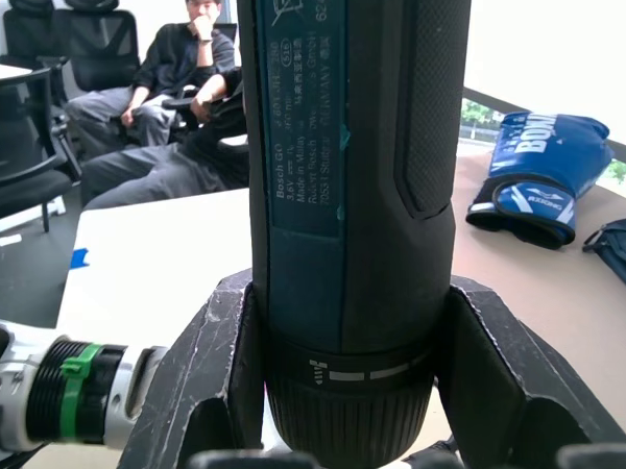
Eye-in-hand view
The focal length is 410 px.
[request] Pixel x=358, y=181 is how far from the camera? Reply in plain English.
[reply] Pixel x=358, y=181 appears at a camera distance of 61 millimetres.
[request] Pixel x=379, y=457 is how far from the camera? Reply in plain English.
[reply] Pixel x=379, y=457 appears at a camera distance of 86 millimetres.
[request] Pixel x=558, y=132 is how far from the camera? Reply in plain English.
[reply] Pixel x=558, y=132 appears at a camera distance of 600 millimetres.
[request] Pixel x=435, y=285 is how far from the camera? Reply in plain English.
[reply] Pixel x=435, y=285 appears at a camera distance of 73 millimetres.
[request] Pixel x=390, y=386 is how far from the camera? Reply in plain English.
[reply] Pixel x=390, y=386 appears at a camera distance of 76 millimetres.
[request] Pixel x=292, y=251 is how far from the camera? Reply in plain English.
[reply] Pixel x=292, y=251 appears at a camera distance of 69 millimetres.
